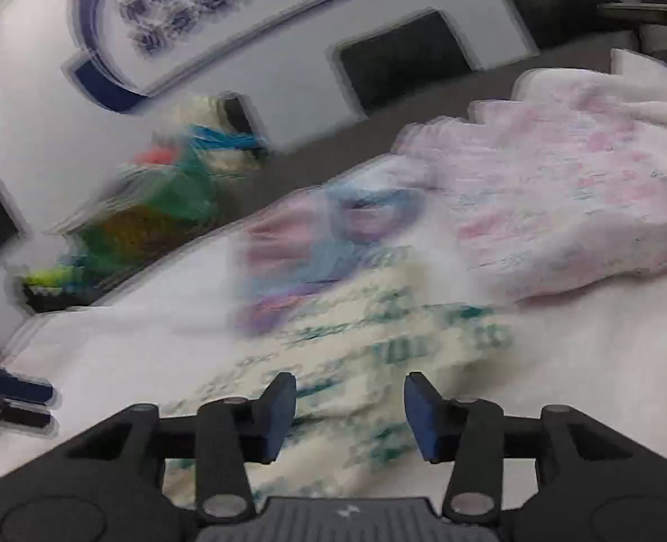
**Is the spot at (87, 112) farther from the camera than the spot at (5, 365), or is it the other way around?**
The spot at (87, 112).

**Is the camera more than 70 centimeters away from the spot at (111, 316)? Reply YES or NO.**
NO.

**camera to the spot at (56, 540) distance pls
(Unit: cm)**
4.1 centimeters.

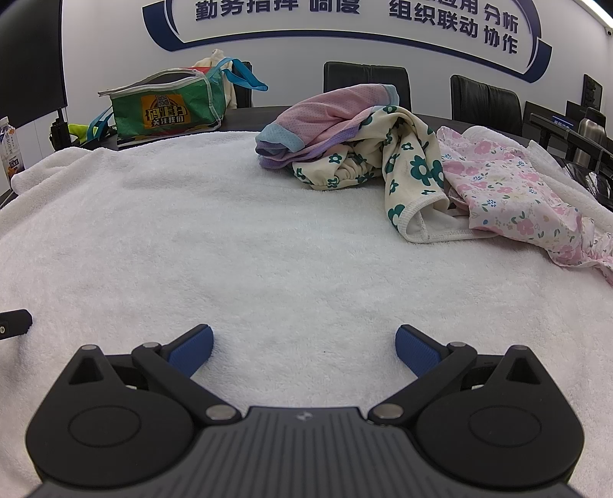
**Is the spot at (332, 277) farther from the camera than the spot at (163, 236), or is it the other way around?**
The spot at (163, 236).

**Is the camera more than 13 centimeters away from the spot at (81, 271)? Reply YES or NO.**
YES.

**camera to the spot at (516, 260) distance pls
(Unit: cm)**
20.8 centimeters.

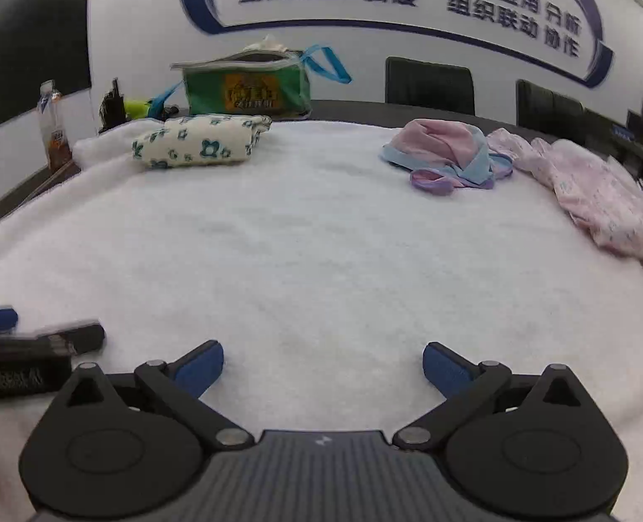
**Is the spot at (428, 245) farther from the camera than the spot at (321, 398), or is it the other way around?**
The spot at (428, 245).

**Is the camera more than 500 centimeters away from the spot at (121, 79)? Reply YES or NO.**
NO.

**camera to the spot at (230, 65) distance pls
(Unit: cm)**
53.9 centimeters.

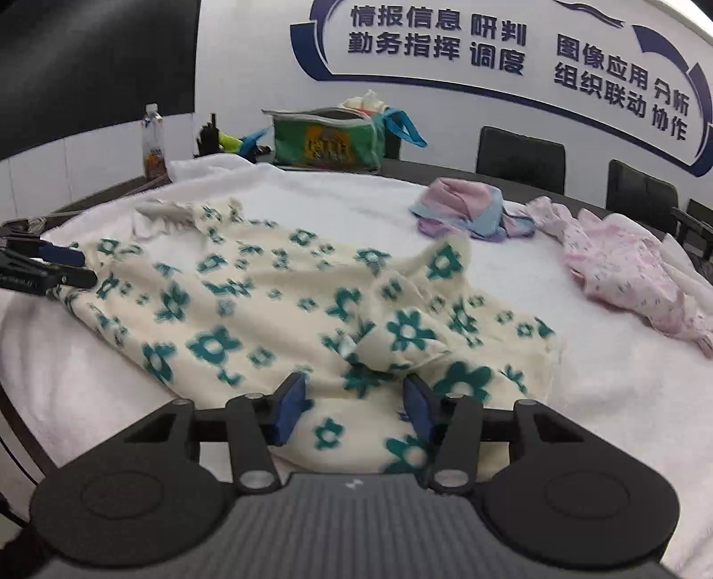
**Is the spot at (620, 204) farther from the camera than the spot at (111, 157), or is it the other way around?**
The spot at (111, 157).

**Is the camera more than 10 centimeters away from the spot at (610, 365)? Reply YES or NO.**
YES.

**camera to the spot at (436, 154) distance pls
(Unit: cm)**
244.3 centimeters.

